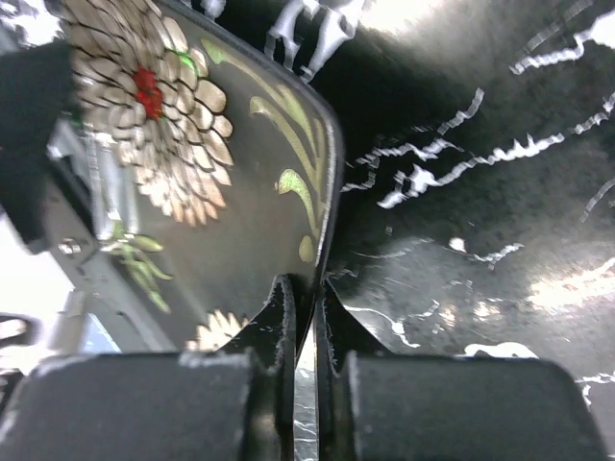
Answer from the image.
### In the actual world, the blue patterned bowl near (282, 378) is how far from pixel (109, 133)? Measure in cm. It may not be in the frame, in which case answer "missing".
missing

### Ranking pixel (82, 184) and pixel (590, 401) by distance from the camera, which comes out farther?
Pixel (82, 184) is the more distant one.

